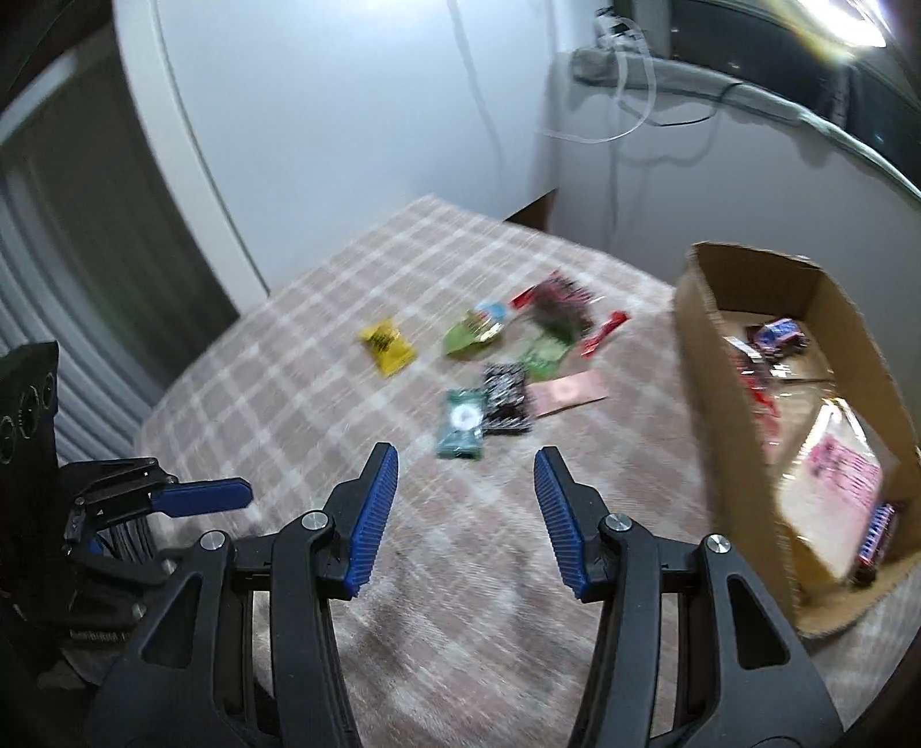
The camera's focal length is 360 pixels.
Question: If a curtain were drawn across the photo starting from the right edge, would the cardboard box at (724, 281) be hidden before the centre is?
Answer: yes

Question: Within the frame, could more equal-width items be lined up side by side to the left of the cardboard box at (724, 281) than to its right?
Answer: yes

